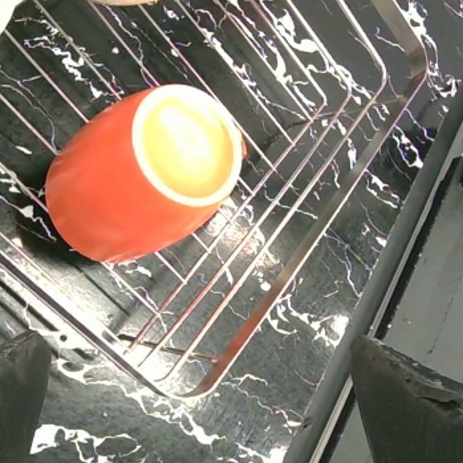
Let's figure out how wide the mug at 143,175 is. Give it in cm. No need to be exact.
~7 centimeters
